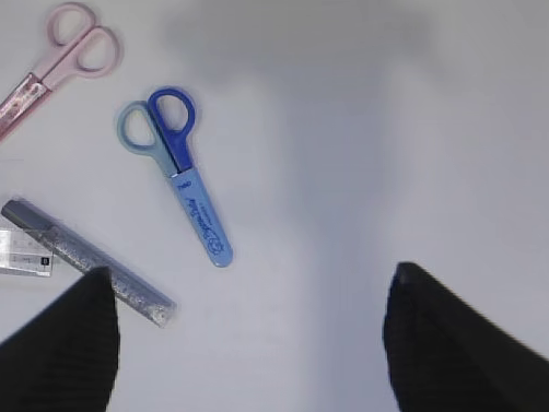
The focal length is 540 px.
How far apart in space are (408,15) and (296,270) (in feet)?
0.60

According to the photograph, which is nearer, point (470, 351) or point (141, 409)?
point (470, 351)

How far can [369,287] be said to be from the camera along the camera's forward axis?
0.36 metres

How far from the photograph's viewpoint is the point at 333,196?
0.36 m

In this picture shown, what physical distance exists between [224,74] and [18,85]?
13.8cm

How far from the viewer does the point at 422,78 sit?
34.9 cm

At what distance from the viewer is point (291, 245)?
1.179 ft

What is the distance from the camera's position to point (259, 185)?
13.99 inches

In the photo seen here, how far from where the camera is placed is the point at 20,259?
1.154ft

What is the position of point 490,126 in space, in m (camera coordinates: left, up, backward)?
(-0.139, 0.052, -0.352)

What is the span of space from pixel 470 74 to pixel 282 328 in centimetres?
20.6

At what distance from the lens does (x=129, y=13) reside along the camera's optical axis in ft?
1.13

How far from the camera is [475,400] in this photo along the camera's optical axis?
82 mm

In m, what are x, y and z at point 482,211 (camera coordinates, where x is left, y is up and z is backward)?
(-0.135, -0.003, -0.357)

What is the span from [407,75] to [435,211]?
90 millimetres

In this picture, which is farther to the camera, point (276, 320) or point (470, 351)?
point (276, 320)

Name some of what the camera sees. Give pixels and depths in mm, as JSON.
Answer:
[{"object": "blue scissors", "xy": [180, 172], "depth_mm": 348}]
